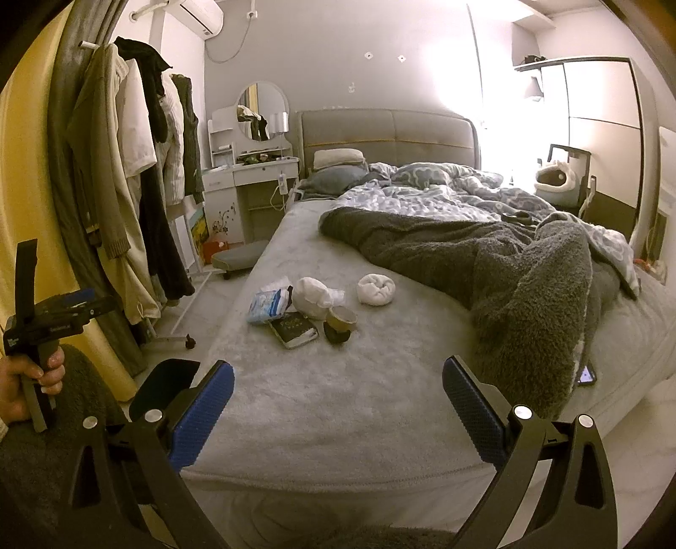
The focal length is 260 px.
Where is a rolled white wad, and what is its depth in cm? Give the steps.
Pixel: (375, 288)
Edges: (356, 290), (395, 290)
Size in the image = 395 - 356 = 39 px
True size ≈ 6.9 cm
Distance from the camera = focal length · true size / size in the image = 260 · 6.9 / 39 = 46.0 cm
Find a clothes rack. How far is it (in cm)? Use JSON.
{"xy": [140, 190], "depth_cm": 65.0}
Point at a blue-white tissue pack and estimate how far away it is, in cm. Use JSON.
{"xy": [267, 304], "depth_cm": 40.1}
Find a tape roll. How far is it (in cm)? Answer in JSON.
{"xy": [340, 323], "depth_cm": 37.1}
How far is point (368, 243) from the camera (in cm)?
61.7
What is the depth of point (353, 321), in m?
0.382
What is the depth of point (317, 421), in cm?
25.7
